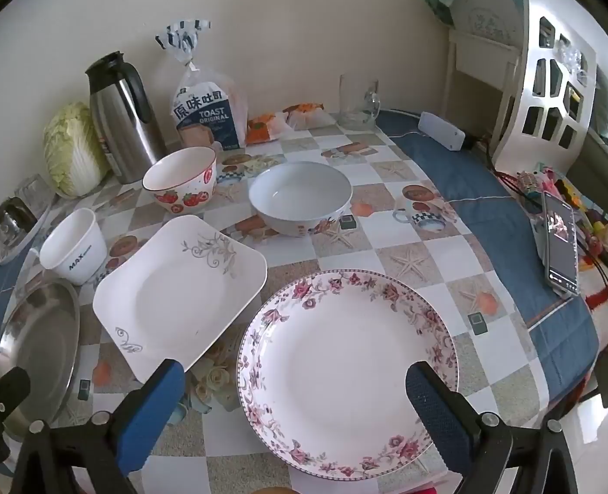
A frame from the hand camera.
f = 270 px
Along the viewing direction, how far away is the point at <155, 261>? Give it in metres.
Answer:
Roughly 0.286 m from the viewpoint.
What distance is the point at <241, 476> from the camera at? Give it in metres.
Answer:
The camera is 0.145 m from the point at <241, 476>.
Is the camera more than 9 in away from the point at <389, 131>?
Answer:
yes
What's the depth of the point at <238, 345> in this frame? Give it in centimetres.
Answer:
It's roughly 22.7 cm from the lens.
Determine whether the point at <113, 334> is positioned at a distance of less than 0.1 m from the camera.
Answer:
no
